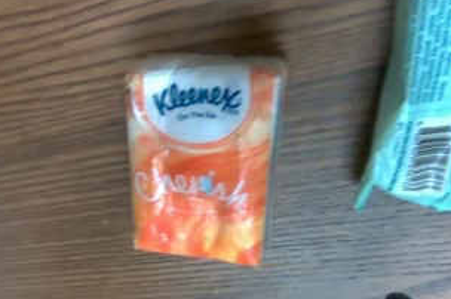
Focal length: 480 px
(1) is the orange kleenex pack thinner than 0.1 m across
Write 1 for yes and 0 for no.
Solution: 1
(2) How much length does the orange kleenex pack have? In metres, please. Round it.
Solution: 0.07 m
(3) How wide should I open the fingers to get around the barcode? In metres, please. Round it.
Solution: 0.01 m
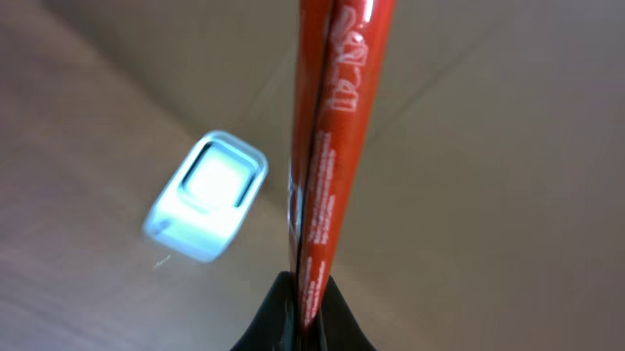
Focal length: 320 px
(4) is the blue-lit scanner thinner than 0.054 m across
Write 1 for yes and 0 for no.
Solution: 0
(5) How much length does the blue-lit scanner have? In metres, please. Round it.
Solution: 0.15 m
